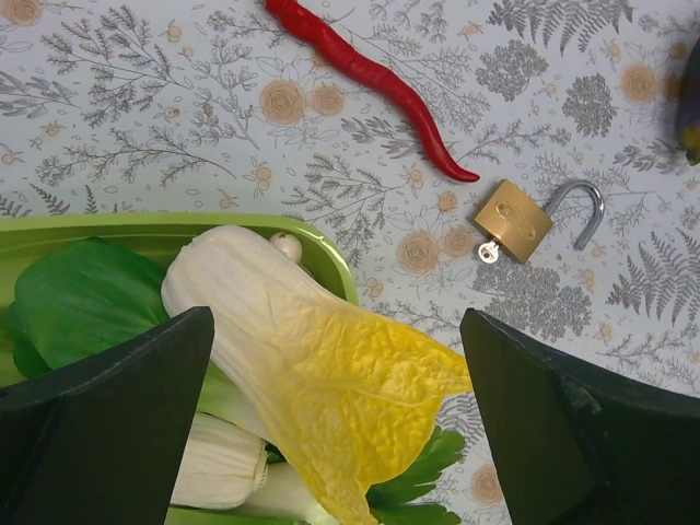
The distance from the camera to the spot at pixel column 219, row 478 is 27.6 cm.
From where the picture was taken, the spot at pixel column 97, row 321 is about 25.8 cm away.
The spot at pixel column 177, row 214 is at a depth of 28.9 cm.
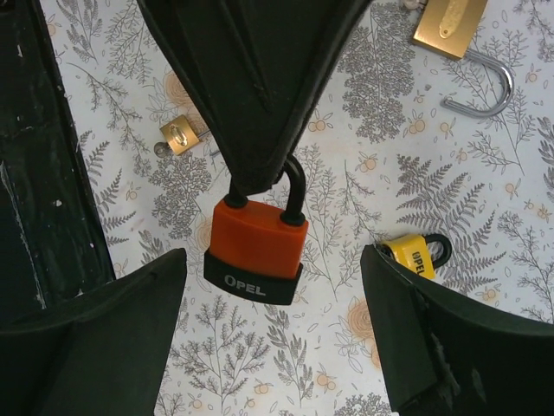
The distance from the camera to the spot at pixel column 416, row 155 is 32.7 cm.
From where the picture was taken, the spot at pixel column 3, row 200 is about 32.8 cm away.
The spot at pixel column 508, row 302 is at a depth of 33.6 cm.
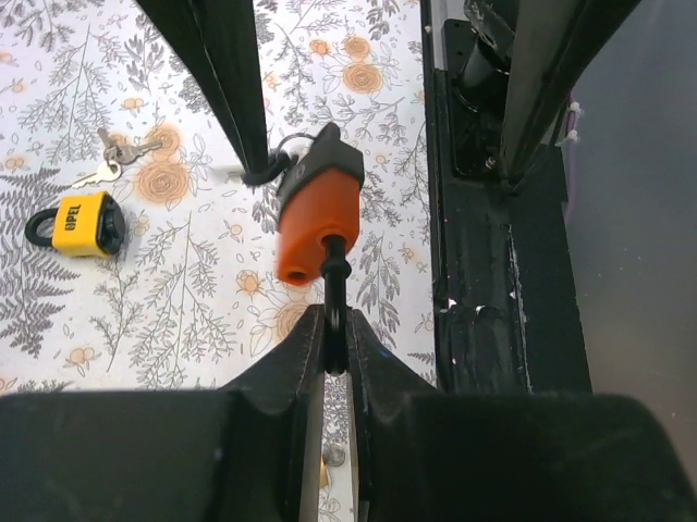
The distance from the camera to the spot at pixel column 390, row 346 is 33.8 cm.
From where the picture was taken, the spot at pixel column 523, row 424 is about 3.2 cm away.
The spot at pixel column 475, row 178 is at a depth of 40.5 cm.
